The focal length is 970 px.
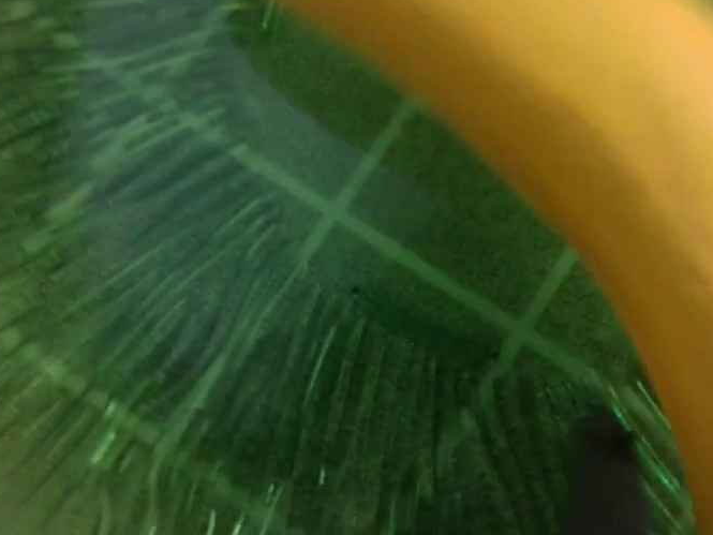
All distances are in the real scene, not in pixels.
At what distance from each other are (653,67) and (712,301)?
0.03 m

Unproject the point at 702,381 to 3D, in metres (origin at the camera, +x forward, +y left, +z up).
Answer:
(0.105, -0.039, -0.013)

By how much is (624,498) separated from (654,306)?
2.4 centimetres

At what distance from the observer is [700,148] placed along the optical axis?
0.10 meters

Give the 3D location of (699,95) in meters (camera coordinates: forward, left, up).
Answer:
(0.104, -0.038, 0.019)

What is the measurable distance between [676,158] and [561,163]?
0.01 metres

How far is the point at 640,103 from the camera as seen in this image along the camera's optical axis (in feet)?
0.34

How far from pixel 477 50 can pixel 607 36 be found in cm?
1.5

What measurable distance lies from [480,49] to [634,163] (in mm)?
22

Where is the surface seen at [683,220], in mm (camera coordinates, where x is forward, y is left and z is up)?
(103, -36, 5)

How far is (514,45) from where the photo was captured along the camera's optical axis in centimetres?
10.9

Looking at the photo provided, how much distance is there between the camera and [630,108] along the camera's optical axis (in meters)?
0.10

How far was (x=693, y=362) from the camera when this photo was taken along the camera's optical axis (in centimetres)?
10.5

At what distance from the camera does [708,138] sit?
0.10 meters

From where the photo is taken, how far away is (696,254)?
0.336 feet

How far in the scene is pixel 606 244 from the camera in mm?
111

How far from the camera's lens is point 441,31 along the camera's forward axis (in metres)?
0.11
